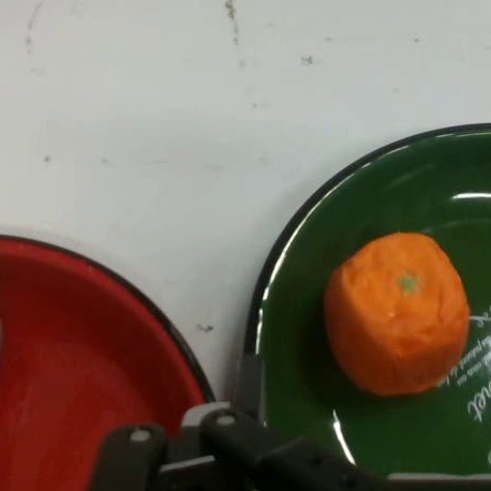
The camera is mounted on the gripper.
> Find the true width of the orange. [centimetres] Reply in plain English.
The orange: about 5.9 cm.
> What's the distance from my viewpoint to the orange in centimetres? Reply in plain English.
About 24.3 cm.
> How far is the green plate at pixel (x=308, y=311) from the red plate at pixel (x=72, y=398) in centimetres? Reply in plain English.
I'd say 10.8 cm.
